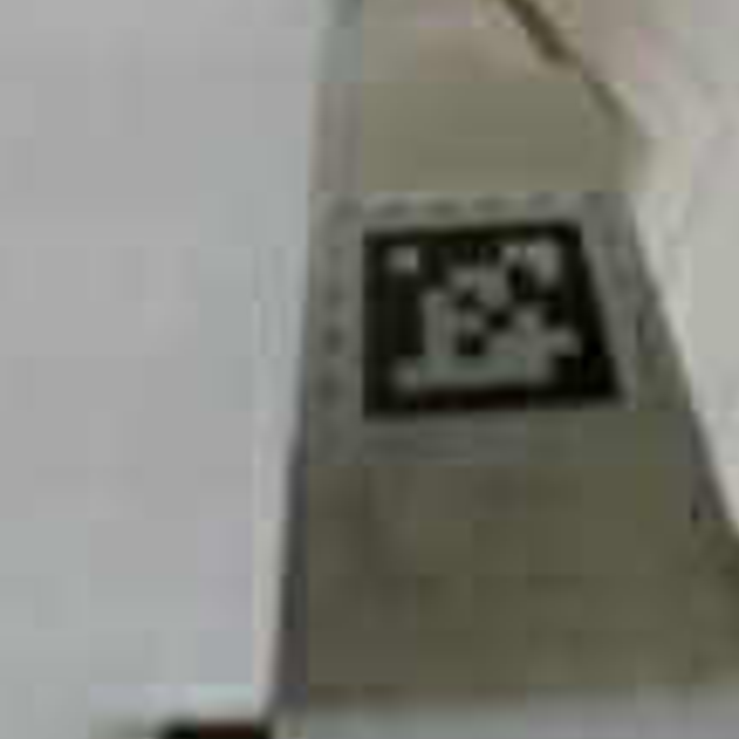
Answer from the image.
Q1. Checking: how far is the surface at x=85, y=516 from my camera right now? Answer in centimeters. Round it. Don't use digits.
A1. Seventeen centimetres

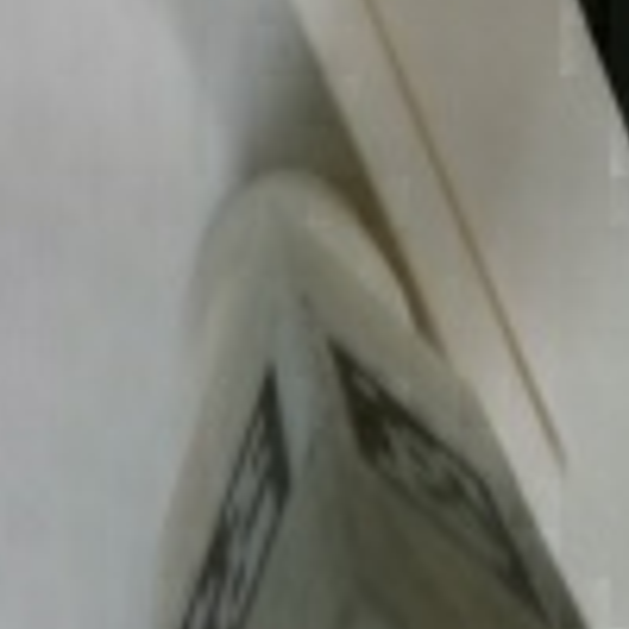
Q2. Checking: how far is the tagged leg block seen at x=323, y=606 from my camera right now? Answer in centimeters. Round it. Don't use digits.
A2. Six centimetres

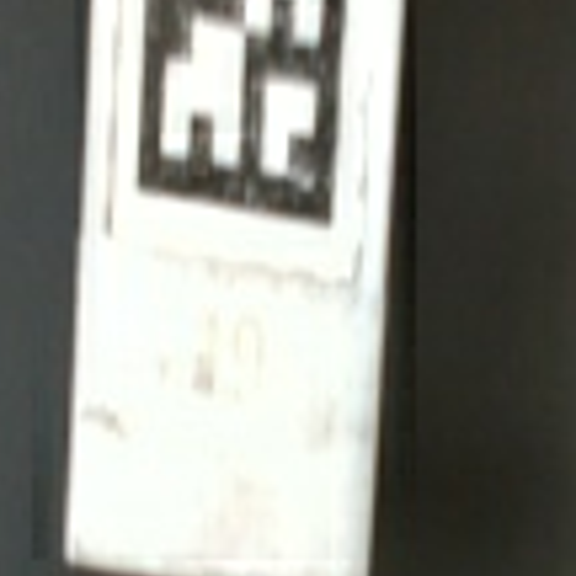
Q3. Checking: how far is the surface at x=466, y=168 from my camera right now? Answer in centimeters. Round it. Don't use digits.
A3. Twelve centimetres

